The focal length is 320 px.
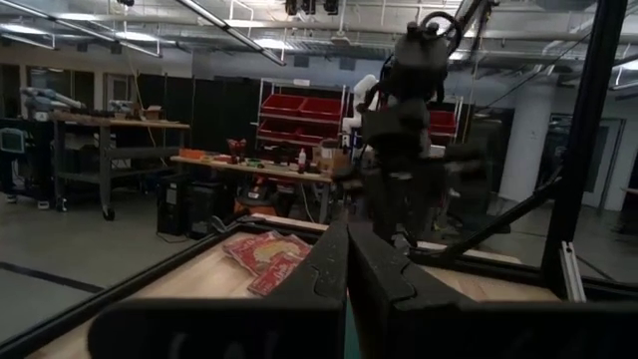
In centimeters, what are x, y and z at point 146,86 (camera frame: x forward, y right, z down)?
(469.2, -256.4, -140.7)

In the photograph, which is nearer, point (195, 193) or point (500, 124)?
point (195, 193)

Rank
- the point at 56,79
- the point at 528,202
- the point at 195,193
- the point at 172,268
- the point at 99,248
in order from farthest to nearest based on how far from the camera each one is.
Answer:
the point at 56,79 > the point at 195,193 > the point at 99,248 > the point at 528,202 > the point at 172,268

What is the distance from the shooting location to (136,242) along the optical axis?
2.934 metres

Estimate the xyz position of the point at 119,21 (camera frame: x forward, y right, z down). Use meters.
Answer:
(4.868, -3.080, -2.454)

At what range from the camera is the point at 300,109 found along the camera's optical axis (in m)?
4.168

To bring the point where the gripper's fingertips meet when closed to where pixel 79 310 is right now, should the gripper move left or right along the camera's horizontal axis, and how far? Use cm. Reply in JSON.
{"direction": "left", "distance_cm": 31.5}

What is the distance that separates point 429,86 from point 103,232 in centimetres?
355.3

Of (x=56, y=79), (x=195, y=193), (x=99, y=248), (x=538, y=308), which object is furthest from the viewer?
(x=56, y=79)

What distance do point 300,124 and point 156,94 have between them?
225.4 cm

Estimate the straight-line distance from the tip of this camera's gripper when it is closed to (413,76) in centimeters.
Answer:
31.5

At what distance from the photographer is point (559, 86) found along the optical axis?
474.7cm

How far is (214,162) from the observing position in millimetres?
3304

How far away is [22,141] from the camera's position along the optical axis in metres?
3.479

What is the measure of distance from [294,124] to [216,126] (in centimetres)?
121.3

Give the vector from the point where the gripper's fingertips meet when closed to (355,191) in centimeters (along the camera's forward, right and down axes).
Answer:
(31.9, 3.5, -0.6)

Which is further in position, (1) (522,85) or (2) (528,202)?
(1) (522,85)

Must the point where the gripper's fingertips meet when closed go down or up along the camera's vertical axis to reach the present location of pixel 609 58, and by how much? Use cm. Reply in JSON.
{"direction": "up", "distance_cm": 25.4}

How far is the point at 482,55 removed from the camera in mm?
4524

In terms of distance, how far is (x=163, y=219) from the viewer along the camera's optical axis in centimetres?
325.2

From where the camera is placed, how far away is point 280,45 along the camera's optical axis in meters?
5.061

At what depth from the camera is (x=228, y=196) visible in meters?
3.301

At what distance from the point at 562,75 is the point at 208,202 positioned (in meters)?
5.261

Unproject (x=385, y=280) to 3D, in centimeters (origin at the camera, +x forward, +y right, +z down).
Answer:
(6.5, 1.3, 2.0)

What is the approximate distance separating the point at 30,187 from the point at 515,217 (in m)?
4.621

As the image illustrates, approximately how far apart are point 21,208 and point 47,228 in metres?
0.781

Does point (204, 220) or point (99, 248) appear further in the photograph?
point (204, 220)
